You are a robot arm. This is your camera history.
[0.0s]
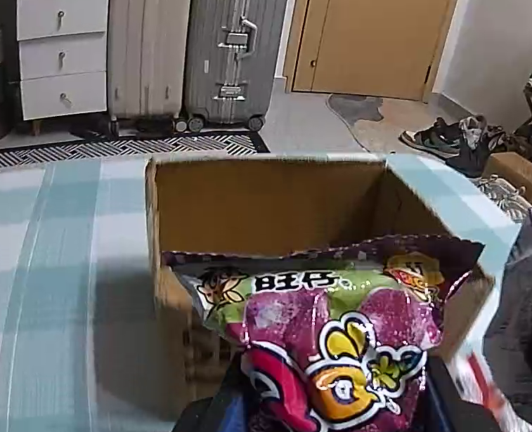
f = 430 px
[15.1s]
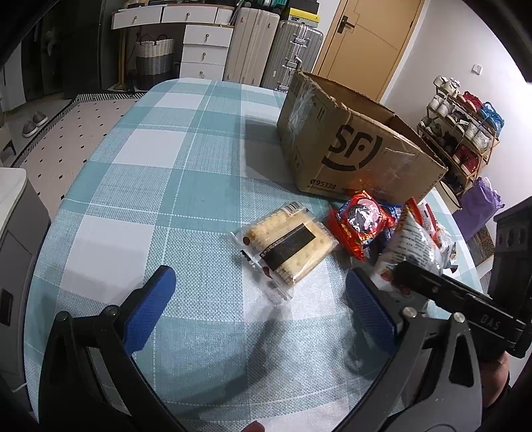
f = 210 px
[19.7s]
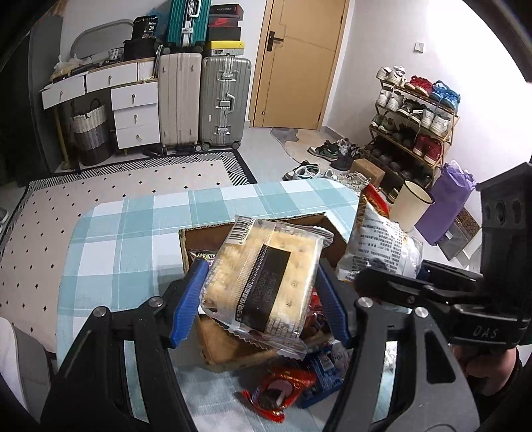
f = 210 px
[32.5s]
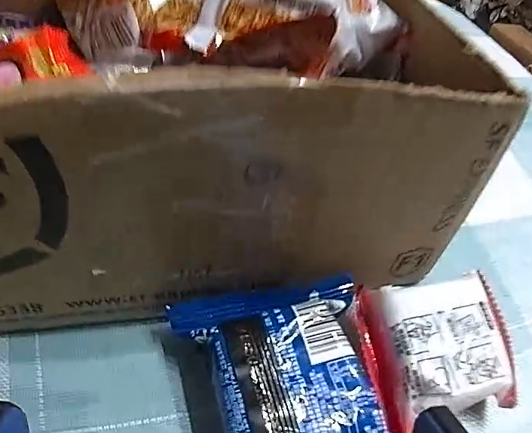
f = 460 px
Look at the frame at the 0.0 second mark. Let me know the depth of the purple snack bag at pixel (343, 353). around 0.3 feet
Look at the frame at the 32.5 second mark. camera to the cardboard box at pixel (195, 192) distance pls around 0.4 feet
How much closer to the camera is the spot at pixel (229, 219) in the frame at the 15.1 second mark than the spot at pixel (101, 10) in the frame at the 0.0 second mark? 4.0 feet
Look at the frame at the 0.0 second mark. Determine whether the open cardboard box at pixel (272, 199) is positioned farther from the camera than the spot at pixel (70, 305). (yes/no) yes
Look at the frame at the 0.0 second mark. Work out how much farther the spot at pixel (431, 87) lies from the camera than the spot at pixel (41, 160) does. around 4.1 feet
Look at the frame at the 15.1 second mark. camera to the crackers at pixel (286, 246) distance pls around 0.5 feet
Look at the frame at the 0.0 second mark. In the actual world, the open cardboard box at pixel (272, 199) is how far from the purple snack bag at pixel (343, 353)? around 1.1 feet
